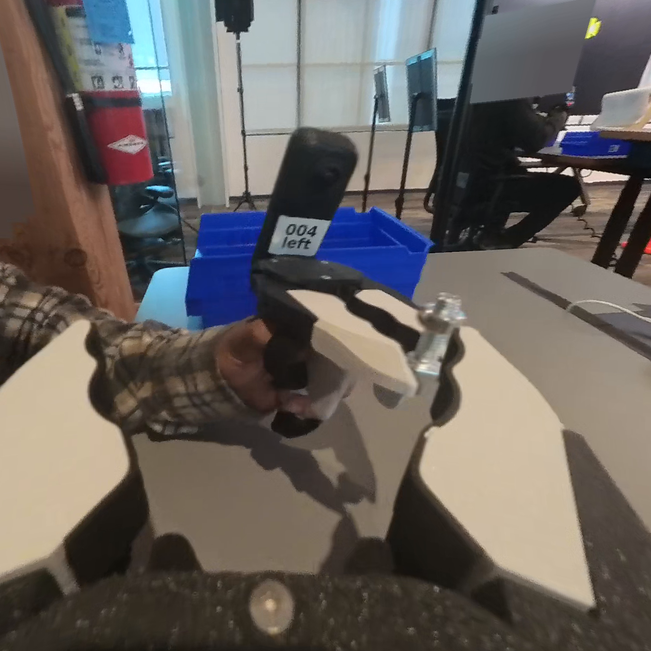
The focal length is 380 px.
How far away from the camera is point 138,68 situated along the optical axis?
151.83 inches

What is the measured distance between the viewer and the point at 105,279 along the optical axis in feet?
2.26

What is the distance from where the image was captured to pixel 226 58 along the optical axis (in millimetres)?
4143

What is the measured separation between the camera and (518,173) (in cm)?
232.7

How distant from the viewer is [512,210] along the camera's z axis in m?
2.45

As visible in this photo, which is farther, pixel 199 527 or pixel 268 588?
pixel 199 527

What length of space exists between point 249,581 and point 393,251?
43.4 cm

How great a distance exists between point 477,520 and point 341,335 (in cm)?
11.9

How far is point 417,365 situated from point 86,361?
13.1 centimetres

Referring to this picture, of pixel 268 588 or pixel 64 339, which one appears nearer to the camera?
pixel 268 588

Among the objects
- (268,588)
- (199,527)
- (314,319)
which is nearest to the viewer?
(268,588)

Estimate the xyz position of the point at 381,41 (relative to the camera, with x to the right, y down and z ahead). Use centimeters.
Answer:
(60.9, -328.3, 471.5)

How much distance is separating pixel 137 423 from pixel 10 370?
137 millimetres

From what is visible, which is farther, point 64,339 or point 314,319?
point 314,319

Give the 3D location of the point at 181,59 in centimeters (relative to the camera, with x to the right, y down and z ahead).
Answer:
(-149.4, -271.3, 387.4)

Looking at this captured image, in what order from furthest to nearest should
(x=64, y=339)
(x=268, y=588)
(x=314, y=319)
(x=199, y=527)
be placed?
(x=199, y=527), (x=314, y=319), (x=64, y=339), (x=268, y=588)

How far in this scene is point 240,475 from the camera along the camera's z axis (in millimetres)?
282

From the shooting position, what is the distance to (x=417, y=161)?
206.90 inches

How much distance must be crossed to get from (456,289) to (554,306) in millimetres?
126

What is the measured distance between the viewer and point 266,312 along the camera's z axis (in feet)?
0.70

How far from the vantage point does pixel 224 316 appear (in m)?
0.46

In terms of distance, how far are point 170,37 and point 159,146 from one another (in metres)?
1.43

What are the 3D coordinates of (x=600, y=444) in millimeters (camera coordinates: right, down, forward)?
(221, 98, 342)
